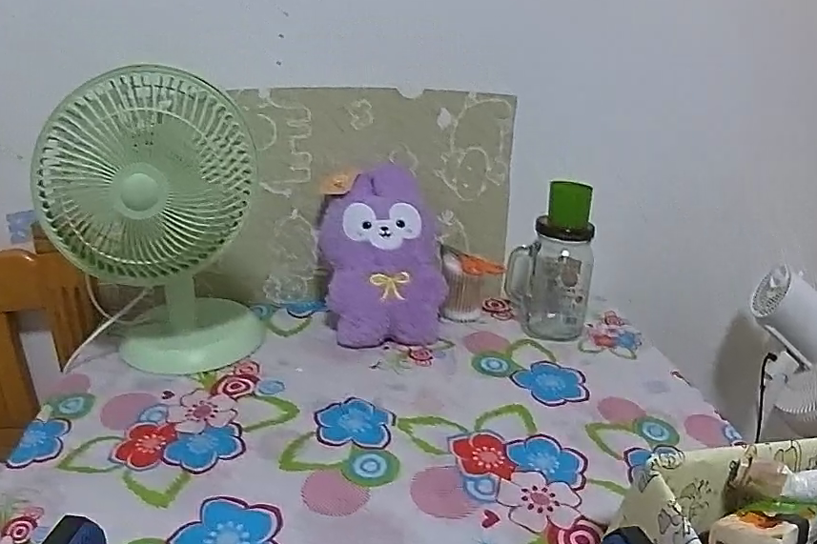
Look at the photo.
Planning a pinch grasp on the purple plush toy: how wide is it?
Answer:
13.6 centimetres
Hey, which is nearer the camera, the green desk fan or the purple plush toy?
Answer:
The green desk fan
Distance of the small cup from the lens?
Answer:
71.9 centimetres
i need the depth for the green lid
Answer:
62.5 centimetres
